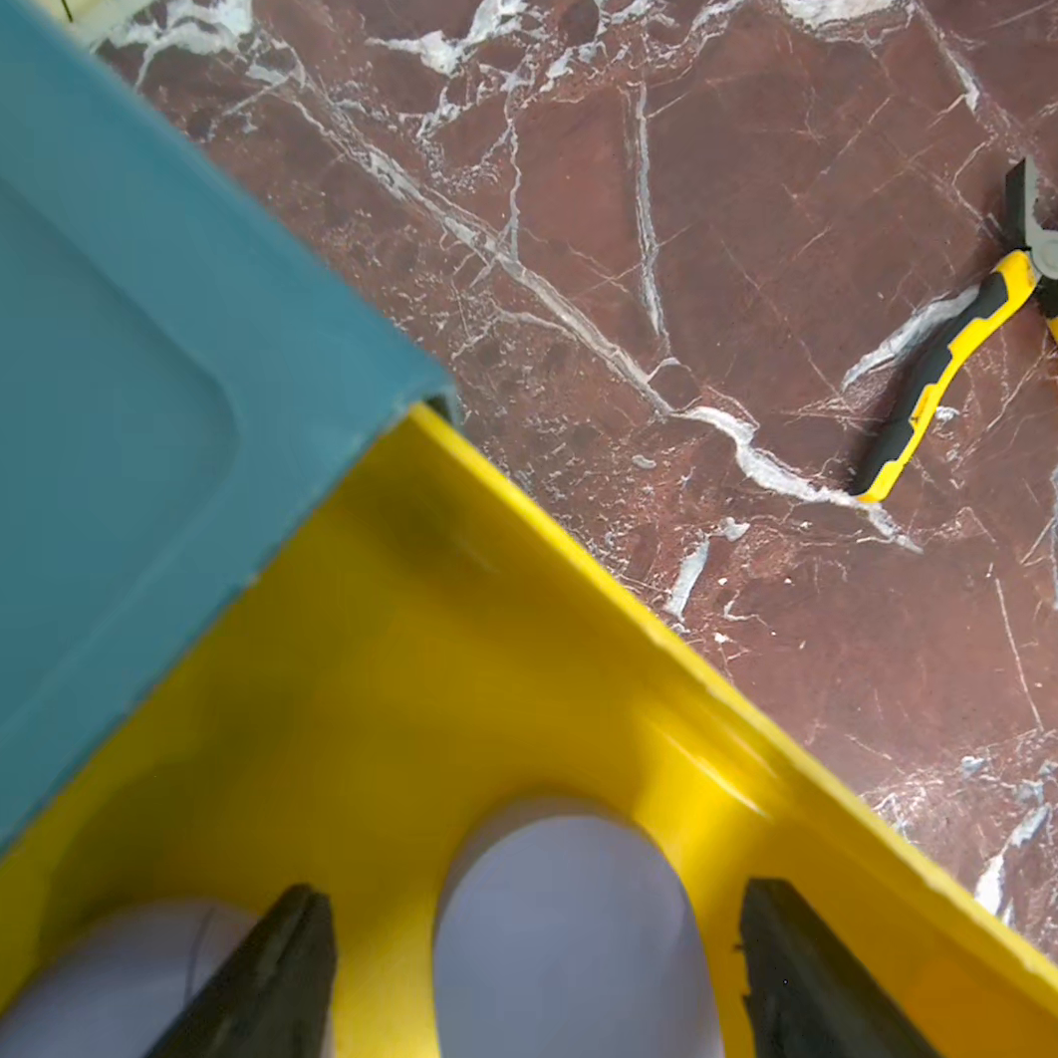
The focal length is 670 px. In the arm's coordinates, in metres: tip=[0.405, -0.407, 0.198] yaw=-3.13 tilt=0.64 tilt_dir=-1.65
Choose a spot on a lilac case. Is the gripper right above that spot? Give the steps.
Lilac case: pixel (574, 970)
Where the gripper would land: (535, 909)
Error right in the image ≈ 0.005 m
Error up in the image ≈ -0.006 m
Image right, in the arm's axes = (cos(yaw), sin(yaw)) = (cos(-3.13), sin(-3.13)) = (-1.000, -0.012)
Image up, in the arm's axes = (-sin(yaw), cos(yaw)) = (0.012, -1.000)
Move = error right × image right + error up × image up = 0.005 × (-1.000, -0.012) + (-0.006) × (0.012, -1.000) = (-0.005, 0.006) m
Target = tip + move = (0.405, -0.407) + (-0.005, 0.006) = (0.400, -0.401) m
Length of the move = √((-0.005)² + 0.006²) = 0.008 m
Lined up (within 0.02 m)? 0.008 < 0.02, so yes
